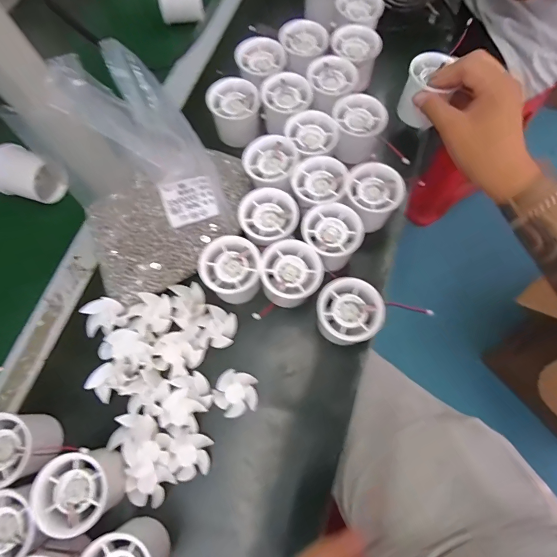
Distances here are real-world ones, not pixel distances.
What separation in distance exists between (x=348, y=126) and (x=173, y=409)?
0.34 meters

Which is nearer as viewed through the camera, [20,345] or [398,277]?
[20,345]

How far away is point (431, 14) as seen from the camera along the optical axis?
0.49m

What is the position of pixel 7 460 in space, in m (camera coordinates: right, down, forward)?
(-0.221, 0.149, 0.296)

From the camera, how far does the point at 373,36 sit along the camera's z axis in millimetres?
422

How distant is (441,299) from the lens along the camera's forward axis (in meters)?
1.22

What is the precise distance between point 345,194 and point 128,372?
272 mm

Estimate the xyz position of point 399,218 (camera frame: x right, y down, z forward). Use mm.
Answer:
(418, -206, 1233)

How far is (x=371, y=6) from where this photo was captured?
445 millimetres

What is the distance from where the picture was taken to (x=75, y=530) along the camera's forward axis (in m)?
0.28

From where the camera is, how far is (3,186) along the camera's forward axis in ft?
1.27

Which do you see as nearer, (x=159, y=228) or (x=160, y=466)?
(x=160, y=466)

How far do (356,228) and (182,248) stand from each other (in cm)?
17.2

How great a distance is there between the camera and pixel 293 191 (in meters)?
0.36

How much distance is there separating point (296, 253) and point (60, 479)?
0.892ft

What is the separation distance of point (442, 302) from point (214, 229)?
105.8 centimetres

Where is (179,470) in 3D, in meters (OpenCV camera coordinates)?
(-0.089, 0.172, 0.325)

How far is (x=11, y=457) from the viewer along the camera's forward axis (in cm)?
29.7

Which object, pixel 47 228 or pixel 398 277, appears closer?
pixel 47 228

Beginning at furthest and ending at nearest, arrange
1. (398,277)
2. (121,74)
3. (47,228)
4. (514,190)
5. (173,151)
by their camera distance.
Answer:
(398,277) > (47,228) > (514,190) > (173,151) > (121,74)

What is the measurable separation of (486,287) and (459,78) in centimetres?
95.3

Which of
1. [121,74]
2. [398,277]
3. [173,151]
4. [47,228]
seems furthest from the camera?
[398,277]

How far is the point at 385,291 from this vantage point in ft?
4.28
